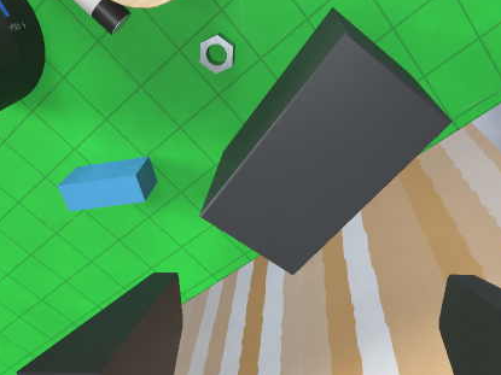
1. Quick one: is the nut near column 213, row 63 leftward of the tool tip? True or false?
true
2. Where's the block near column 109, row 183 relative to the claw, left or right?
left
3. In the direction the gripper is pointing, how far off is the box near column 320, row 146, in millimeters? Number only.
66
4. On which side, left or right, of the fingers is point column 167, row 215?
left
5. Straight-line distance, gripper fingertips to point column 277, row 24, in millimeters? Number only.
149
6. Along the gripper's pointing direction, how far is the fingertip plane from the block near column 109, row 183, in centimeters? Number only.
12.3
